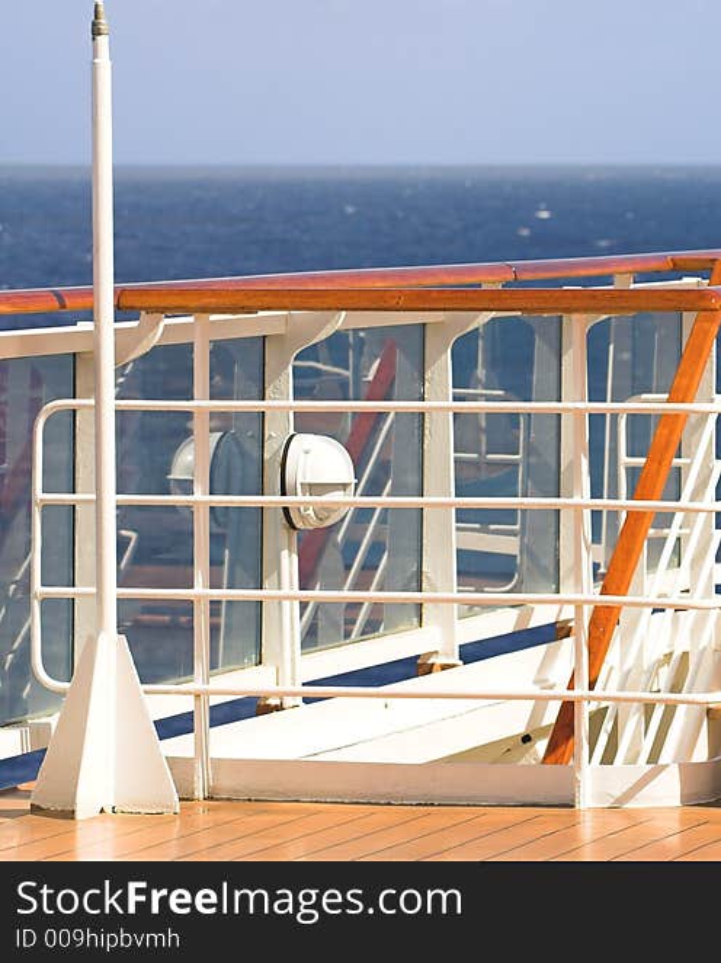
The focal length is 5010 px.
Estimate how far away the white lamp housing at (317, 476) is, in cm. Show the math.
Edges: (316, 433), (316, 530)
Actual size ≈ 22.1 cm
Apparent size = 530 - 433 = 97 px
Distance from the camera = focal length * actual size / apparent size = 5010 * 22.1 / 97 = 1141.5 cm
